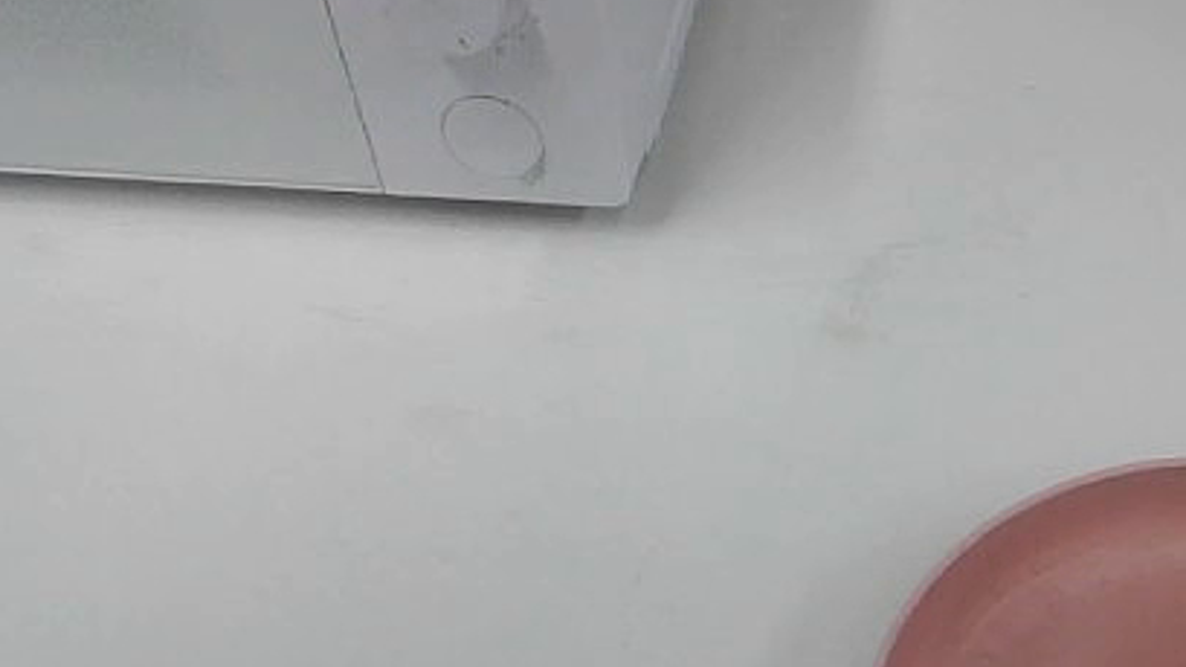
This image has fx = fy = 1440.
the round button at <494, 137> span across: 1.4 inches
